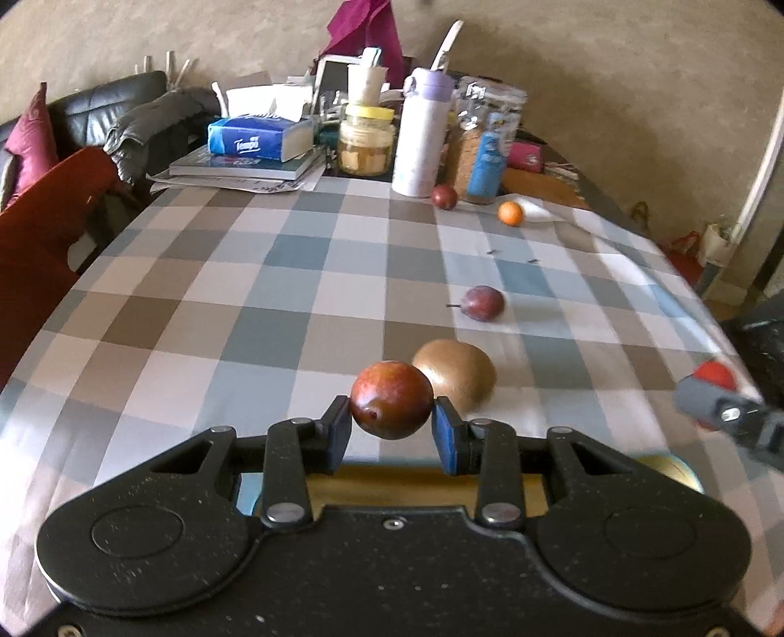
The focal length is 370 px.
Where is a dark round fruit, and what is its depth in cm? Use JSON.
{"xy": [390, 403], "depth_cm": 13.7}
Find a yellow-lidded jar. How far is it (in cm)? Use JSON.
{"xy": [366, 138], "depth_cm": 52.2}
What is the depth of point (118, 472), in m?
0.18
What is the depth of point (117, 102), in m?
1.09
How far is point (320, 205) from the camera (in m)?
0.48
